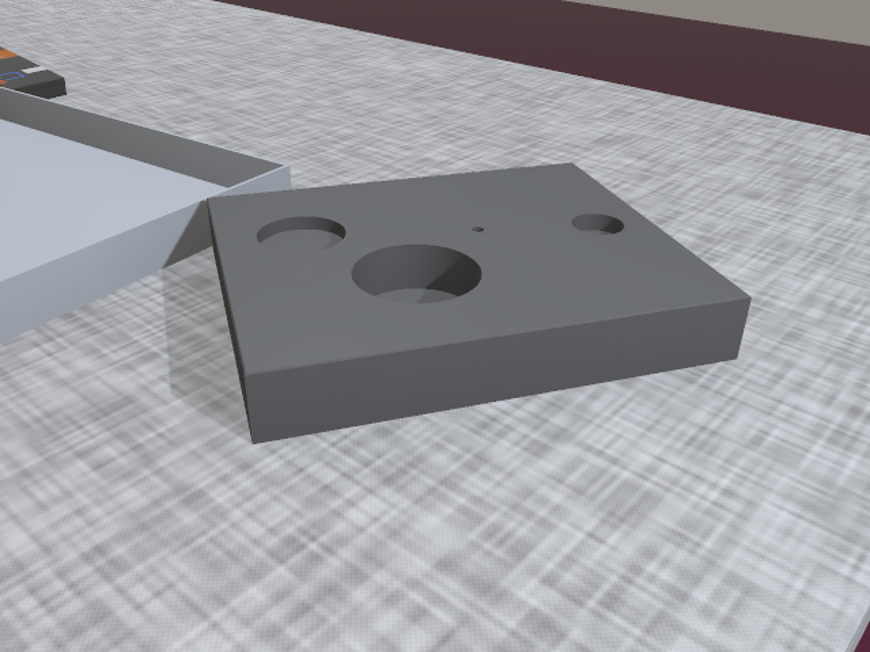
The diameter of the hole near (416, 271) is 0.043 meters.
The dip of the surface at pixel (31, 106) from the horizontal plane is 90 deg.
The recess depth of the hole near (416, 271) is 0.018 meters.
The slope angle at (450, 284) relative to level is 90 deg.
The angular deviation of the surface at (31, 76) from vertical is 81 deg.
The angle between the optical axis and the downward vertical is 59 deg.
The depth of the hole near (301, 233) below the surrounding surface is 0.005 meters.
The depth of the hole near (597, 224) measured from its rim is 0.007 meters.
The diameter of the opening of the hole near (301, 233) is 0.032 meters.
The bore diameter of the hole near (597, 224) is 0.020 meters.
